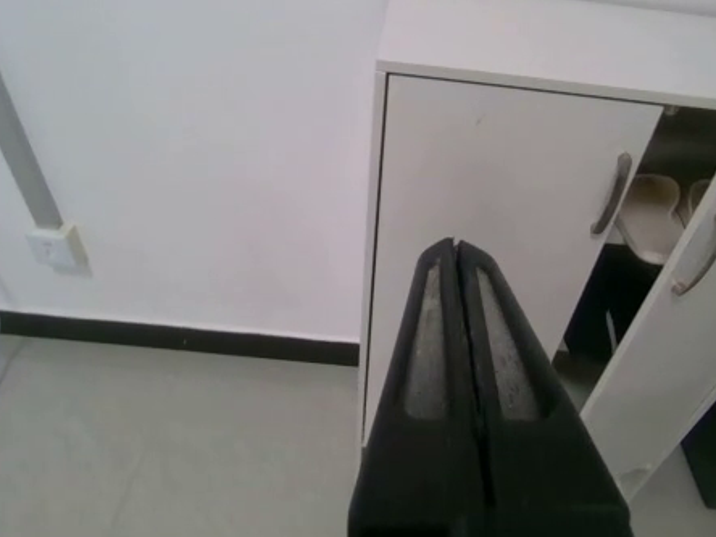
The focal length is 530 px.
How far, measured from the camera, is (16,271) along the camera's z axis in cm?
101.3

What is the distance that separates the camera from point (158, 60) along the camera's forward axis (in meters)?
0.714

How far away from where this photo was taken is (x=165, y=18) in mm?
679

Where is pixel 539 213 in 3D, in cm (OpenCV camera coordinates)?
(17.2, -5.2, 48.7)

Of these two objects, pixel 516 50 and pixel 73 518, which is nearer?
pixel 516 50

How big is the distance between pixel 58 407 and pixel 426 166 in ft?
2.922

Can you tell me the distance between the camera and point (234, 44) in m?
0.688

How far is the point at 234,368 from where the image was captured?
1076 millimetres

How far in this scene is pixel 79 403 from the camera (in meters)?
1.022

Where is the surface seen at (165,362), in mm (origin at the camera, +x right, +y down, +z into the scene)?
(-378, 186, 1087)

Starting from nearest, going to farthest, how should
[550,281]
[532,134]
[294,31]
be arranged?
[532,134] → [550,281] → [294,31]

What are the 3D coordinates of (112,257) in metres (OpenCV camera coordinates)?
(-0.421, -0.019, 0.959)

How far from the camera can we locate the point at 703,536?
855mm

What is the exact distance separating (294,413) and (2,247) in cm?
58.1

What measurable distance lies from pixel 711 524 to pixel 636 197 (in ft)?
2.202

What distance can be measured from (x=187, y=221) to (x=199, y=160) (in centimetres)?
12.3

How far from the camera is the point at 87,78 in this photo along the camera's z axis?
29.26 inches

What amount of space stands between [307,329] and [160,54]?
0.535 m

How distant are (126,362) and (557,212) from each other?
0.910 meters

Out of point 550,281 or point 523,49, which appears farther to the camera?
point 550,281

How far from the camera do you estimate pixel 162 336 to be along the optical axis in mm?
1079

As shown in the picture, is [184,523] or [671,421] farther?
[184,523]

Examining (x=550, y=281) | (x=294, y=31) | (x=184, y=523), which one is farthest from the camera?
(x=184, y=523)
